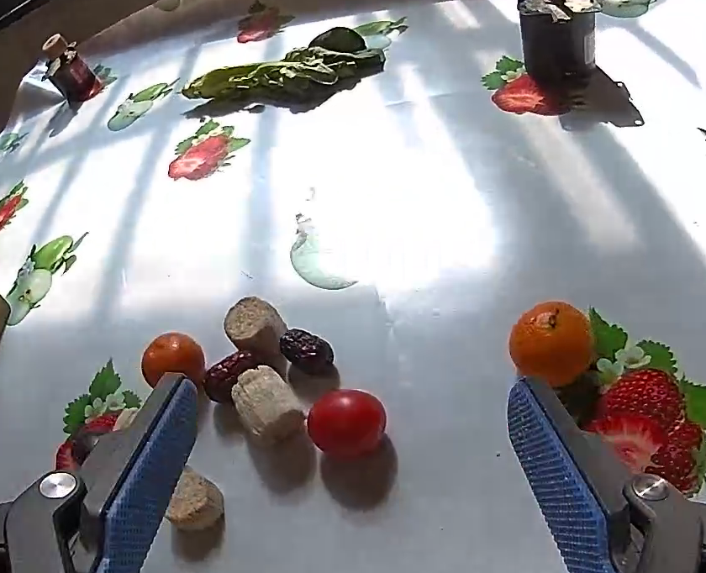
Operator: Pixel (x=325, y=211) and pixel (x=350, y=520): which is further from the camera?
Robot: pixel (x=325, y=211)
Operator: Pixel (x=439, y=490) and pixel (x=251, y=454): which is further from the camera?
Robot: pixel (x=251, y=454)
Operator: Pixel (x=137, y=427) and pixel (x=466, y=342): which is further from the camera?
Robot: pixel (x=466, y=342)
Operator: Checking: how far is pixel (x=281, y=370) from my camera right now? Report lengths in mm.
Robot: 242mm
